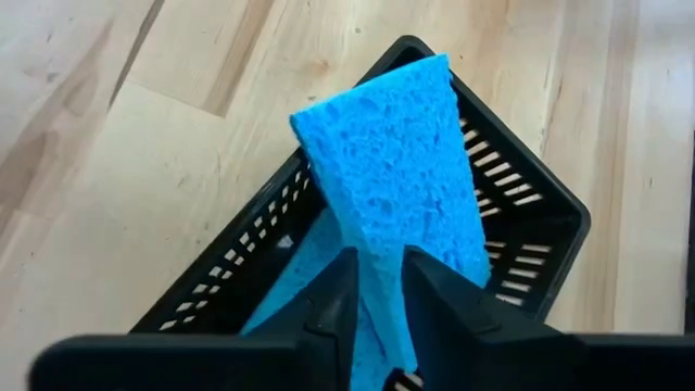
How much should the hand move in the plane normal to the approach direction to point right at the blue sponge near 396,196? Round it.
0 cm to the right, then 2 cm up.
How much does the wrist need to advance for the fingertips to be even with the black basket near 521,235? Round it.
4 cm.
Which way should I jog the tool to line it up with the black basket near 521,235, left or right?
Right.
